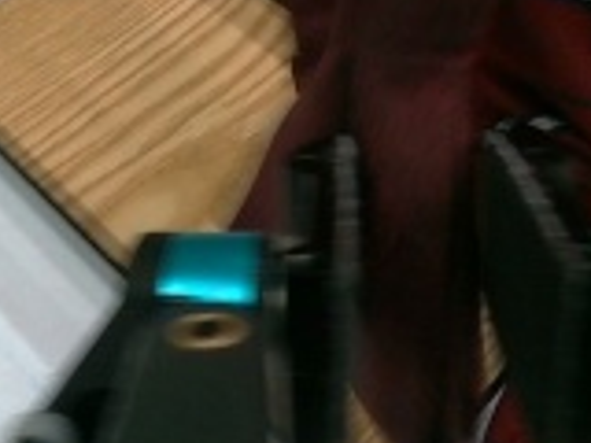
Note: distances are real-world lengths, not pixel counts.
Give an estimate of the distance between pixel (400, 289) and pixel (467, 201).
1.5 cm
Could you estimate how far pixel (5, 260) is from the camera?
1) 47.2 cm
2) 22.2 cm
3) 10.4 cm
2
Range to pixel (467, 201)?
1) 2.5 cm
2) 5.3 cm
3) 23.4 cm
4) 11.1 cm
4
closer one? pixel (123, 433) / pixel (241, 278)
1) pixel (123, 433)
2) pixel (241, 278)
1
Does the camera see pixel (345, 227) at a greater distance than pixel (168, 145)?
1) Yes
2) No
2
What is the direct line distance between pixel (345, 227) and pixel (123, 433)?
1) 3.6 cm
2) 1.8 cm
1
